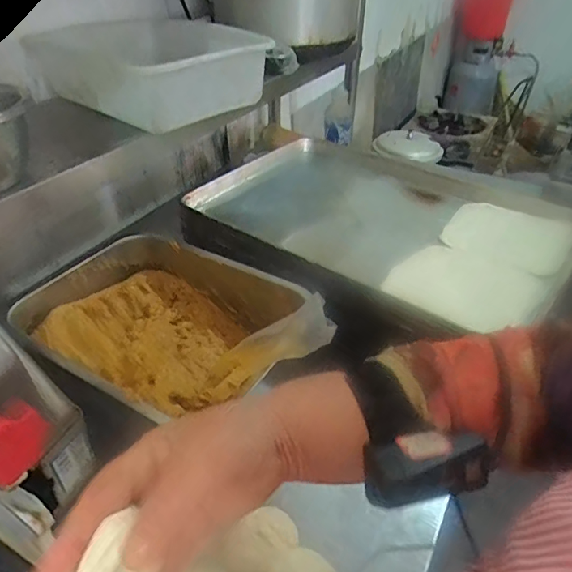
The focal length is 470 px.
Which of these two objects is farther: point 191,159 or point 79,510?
point 191,159

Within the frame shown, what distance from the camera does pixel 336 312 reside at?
27.01 inches

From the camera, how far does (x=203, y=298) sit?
2.435 feet

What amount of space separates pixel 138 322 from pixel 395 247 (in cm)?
44.5

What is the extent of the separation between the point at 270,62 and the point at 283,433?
821mm

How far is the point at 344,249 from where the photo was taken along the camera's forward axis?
0.867 meters

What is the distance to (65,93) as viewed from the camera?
0.776 meters

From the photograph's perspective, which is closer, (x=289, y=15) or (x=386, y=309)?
(x=386, y=309)

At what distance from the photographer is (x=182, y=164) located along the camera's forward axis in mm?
1202

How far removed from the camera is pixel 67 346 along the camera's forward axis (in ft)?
1.996

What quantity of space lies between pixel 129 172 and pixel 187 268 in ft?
1.550

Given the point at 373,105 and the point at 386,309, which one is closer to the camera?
the point at 386,309

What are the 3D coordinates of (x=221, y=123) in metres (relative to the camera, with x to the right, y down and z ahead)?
(-0.170, -0.430, 1.250)

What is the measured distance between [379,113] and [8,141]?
203.3 cm

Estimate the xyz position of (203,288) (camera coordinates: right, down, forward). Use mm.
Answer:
(-129, 4, 739)

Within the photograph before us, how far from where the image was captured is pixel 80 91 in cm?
72.1

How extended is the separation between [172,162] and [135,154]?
0.111 m

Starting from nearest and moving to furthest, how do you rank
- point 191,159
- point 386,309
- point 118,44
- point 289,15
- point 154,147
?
point 386,309 < point 118,44 < point 289,15 < point 154,147 < point 191,159

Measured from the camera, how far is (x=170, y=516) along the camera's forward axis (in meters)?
0.269

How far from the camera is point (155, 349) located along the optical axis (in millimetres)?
625

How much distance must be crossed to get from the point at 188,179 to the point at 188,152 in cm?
6.8

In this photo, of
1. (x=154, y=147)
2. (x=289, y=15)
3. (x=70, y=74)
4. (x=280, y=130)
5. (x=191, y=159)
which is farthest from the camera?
(x=280, y=130)

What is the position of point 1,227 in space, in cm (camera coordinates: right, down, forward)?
(-50.6, -10.4, 83.9)
